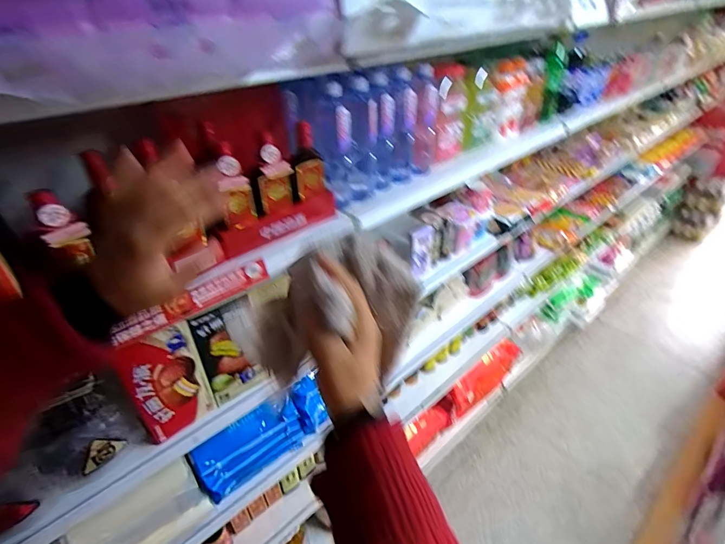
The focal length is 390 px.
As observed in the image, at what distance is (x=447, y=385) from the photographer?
5.018ft

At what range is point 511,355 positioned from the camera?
6.190ft

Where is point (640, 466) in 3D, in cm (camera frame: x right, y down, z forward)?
(127.4, 88.9, 179.4)

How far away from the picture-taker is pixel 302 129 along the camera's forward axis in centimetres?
67.9

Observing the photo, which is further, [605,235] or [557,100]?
[605,235]

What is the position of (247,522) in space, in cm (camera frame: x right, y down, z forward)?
(-34.0, 74.4, 116.3)

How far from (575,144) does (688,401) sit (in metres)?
1.50

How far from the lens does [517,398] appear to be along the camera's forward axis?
2.03 metres

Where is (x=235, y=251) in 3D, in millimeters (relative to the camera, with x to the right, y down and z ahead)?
(-217, -35, 669)

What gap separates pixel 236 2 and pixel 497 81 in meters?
0.82

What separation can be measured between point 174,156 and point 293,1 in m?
0.32

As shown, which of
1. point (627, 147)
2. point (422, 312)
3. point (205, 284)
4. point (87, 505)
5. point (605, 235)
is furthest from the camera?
point (605, 235)

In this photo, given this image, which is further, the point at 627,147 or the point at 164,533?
the point at 627,147

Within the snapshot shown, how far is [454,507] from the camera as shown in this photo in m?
1.62

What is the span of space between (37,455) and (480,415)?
5.523 feet

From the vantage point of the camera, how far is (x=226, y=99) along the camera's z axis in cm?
60.0

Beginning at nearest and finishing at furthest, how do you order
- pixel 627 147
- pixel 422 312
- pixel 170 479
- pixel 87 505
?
pixel 87 505 → pixel 170 479 → pixel 422 312 → pixel 627 147

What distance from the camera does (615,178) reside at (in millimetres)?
2357

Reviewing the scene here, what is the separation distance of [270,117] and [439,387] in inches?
46.27

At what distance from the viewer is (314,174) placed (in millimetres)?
696

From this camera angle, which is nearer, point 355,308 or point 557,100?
point 355,308

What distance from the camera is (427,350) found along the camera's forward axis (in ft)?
4.17

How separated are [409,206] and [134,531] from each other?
0.89 meters
